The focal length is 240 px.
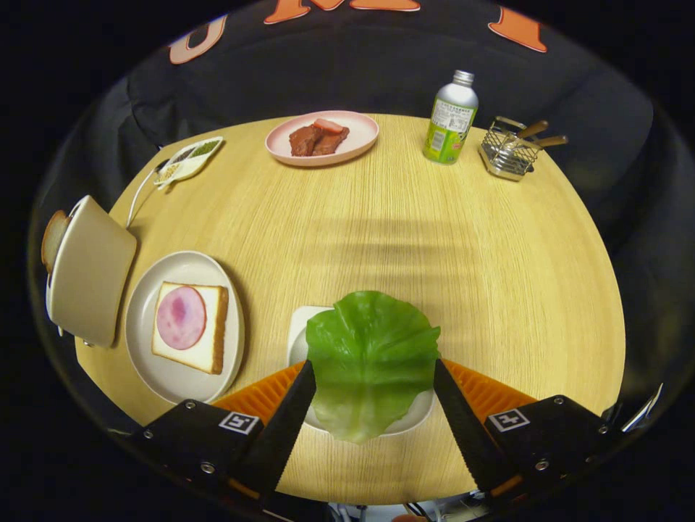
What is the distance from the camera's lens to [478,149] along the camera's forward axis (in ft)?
1.251

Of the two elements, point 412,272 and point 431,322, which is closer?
point 431,322

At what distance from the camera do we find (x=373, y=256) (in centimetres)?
26.6

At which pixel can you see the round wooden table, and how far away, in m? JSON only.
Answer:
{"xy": [412, 239], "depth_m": 0.273}

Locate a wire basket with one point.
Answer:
(507, 154)

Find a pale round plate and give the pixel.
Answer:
(173, 380)

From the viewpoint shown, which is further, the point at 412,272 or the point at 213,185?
the point at 213,185

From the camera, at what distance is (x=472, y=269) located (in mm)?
247

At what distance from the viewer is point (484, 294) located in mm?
230

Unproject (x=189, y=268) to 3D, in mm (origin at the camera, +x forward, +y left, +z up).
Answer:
(260, 207, -9)

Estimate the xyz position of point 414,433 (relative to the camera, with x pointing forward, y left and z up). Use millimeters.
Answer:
(163, -58, -190)

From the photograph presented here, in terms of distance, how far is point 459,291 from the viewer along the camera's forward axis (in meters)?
0.235

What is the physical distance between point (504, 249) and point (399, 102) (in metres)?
0.505

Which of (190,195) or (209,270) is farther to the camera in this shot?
(190,195)

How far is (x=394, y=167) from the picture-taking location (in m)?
0.346

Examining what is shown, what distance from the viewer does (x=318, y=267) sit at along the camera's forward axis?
0.265 meters

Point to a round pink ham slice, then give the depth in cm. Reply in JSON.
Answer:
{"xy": [181, 316], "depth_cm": 21.4}

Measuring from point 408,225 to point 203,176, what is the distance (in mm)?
411

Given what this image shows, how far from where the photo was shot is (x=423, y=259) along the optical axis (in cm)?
25.9

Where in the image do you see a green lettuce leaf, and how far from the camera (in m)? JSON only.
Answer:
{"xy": [371, 355], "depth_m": 0.154}

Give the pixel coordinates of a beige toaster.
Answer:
(90, 268)

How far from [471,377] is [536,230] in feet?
0.971

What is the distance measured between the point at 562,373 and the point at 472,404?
9.02 inches
